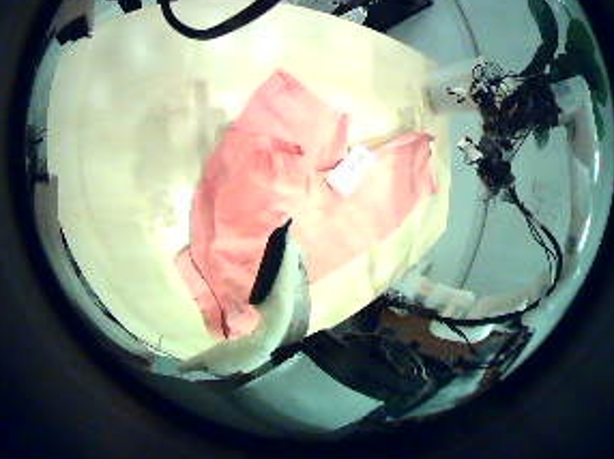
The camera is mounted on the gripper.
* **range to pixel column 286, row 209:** 222 millimeters
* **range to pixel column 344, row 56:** 172 millimeters
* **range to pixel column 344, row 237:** 304 millimeters
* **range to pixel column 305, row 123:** 203 millimeters
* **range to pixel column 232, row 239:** 154 millimeters
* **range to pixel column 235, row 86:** 147 millimeters
